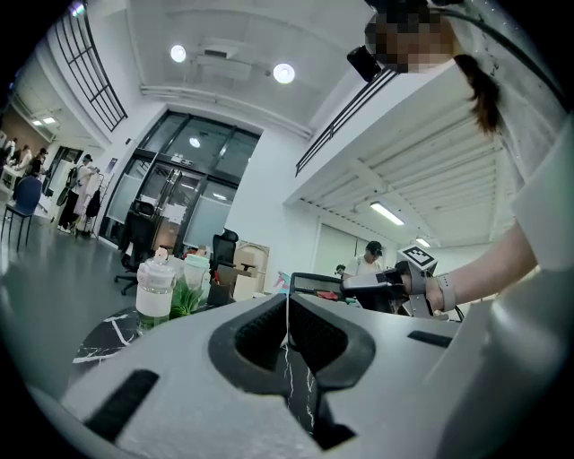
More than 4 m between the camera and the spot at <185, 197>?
no
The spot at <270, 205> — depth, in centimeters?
330.5 cm
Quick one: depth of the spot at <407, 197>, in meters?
2.237 m
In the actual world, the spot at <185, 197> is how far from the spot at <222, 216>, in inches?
43.9 in
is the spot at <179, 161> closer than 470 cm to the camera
yes
